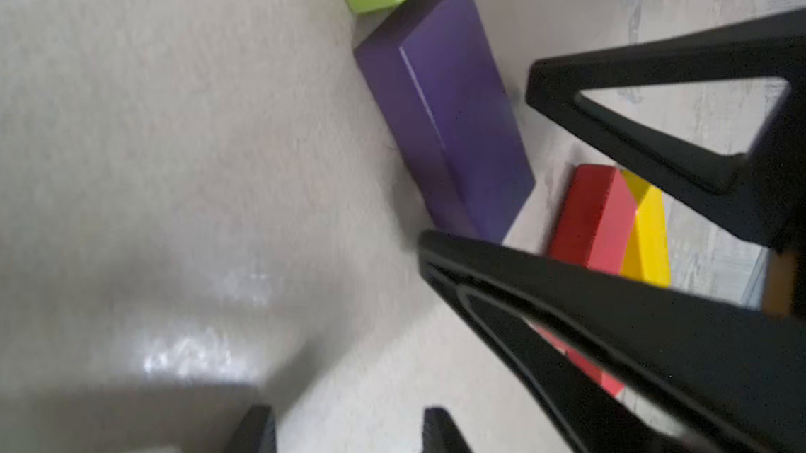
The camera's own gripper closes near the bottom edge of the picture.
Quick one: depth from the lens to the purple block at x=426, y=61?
It's roughly 103 mm from the lens.
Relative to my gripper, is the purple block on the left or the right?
Looks like right.
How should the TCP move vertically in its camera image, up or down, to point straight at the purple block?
Go up.
